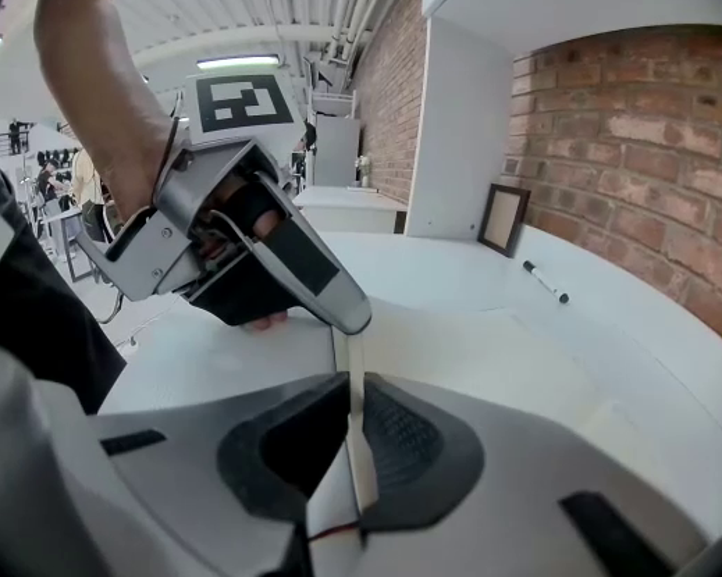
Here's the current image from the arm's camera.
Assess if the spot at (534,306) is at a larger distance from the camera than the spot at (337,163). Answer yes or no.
No
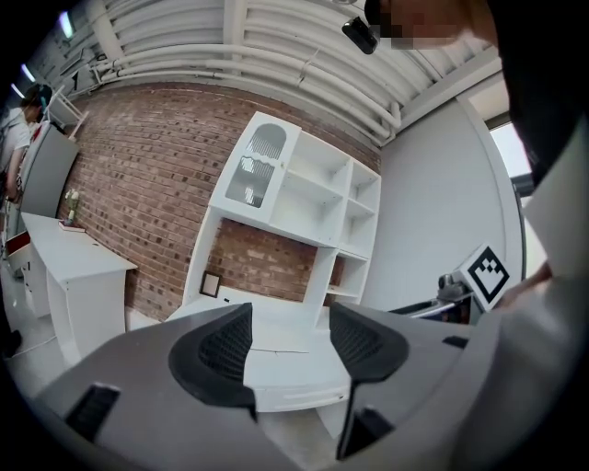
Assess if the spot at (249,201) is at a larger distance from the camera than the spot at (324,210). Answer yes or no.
No
